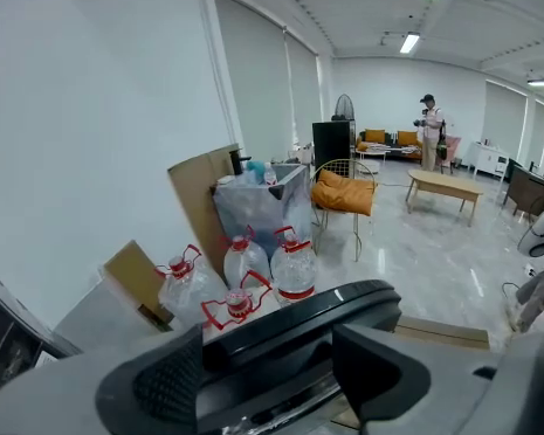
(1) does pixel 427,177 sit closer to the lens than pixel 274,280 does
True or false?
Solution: false
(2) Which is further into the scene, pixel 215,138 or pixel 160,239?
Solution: pixel 215,138
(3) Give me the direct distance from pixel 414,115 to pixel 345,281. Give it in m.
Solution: 5.14 m
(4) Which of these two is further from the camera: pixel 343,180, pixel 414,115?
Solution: pixel 414,115
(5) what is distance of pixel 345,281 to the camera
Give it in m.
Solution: 1.30 m
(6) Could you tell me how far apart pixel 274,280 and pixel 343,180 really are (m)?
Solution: 1.06 m
